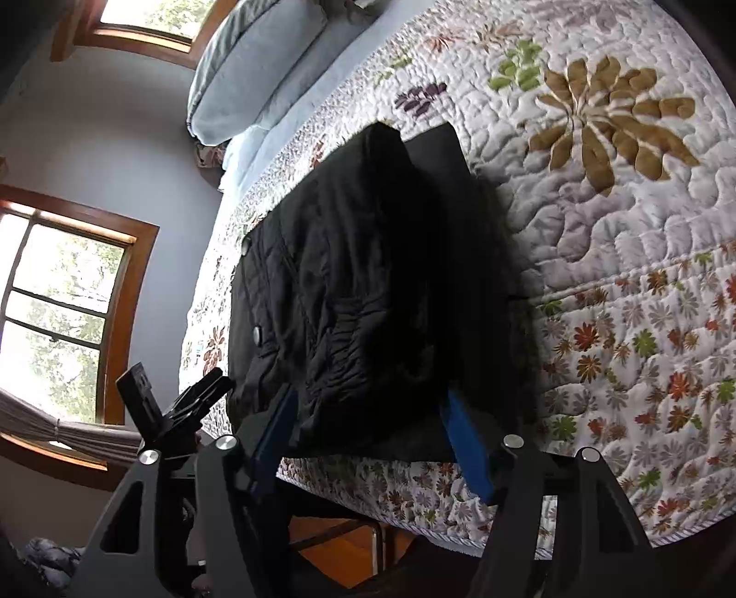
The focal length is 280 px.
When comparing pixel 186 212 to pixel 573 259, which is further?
pixel 186 212

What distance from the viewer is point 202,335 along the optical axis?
826mm

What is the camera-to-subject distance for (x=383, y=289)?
0.135 metres

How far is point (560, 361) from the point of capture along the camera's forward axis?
127 mm

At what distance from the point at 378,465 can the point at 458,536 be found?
93 millimetres

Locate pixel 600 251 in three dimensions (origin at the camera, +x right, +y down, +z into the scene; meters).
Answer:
(0.129, -0.035, 0.116)

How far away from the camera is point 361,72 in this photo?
447mm

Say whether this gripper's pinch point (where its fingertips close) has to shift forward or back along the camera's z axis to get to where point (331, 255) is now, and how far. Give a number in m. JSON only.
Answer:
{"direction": "forward", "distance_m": 0.025}

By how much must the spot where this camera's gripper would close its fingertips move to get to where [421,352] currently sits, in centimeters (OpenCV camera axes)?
(2.4, -1.8, 0.2)

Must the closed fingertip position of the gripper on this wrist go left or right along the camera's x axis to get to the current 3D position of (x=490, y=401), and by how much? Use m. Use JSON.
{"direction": "right", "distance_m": 0.063}

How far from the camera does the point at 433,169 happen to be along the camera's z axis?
0.551 ft

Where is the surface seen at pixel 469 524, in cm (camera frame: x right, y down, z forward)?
(6.9, 14.3, 14.3)

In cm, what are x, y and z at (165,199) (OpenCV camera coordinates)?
(-151.8, -85.2, 159.5)

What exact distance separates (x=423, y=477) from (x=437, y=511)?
30mm

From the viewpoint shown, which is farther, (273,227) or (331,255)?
(273,227)

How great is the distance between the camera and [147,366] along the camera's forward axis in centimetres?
135.2

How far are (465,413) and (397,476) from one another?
149mm

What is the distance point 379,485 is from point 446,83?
42.2cm

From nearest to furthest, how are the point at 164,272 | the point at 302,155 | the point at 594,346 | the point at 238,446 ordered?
1. the point at 238,446
2. the point at 594,346
3. the point at 302,155
4. the point at 164,272

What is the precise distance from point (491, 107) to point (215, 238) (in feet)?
4.097

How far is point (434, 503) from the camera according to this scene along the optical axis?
169 millimetres

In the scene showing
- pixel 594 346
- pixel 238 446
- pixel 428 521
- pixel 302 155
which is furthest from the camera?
pixel 302 155

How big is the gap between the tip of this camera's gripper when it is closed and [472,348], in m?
0.055

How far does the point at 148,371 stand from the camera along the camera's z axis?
1349 millimetres

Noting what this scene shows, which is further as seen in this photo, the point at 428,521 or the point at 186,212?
the point at 186,212

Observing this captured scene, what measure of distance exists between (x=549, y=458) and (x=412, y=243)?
117 millimetres

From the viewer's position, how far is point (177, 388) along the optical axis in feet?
4.816
